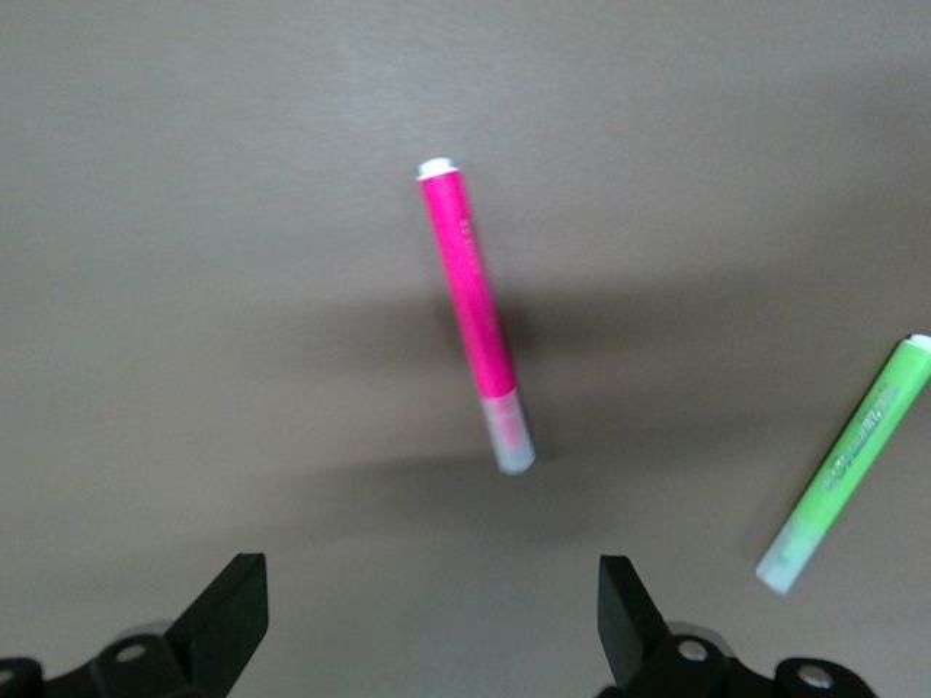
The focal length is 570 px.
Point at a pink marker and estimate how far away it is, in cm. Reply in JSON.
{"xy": [441, 181], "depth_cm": 21.3}
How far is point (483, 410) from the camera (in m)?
0.248
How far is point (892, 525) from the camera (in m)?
0.270
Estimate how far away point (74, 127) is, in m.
0.213
